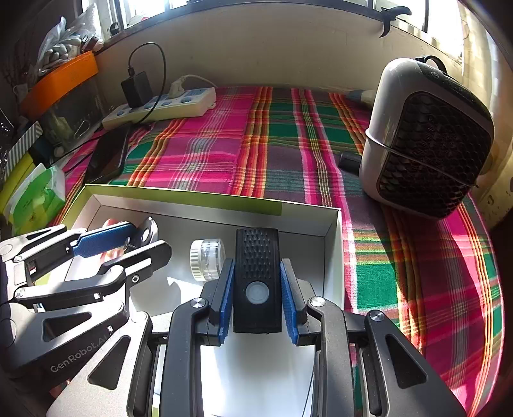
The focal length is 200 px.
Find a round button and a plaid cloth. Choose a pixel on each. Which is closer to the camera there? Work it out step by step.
Round button: pixel (257, 291), depth ≈ 10.2 cm
Plaid cloth: pixel (268, 142), depth ≈ 21.8 cm
Comparison: 10.2 < 21.8
Answer: round button
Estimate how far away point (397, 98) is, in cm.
8.6
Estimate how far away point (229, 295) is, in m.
0.090
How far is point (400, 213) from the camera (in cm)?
15.1
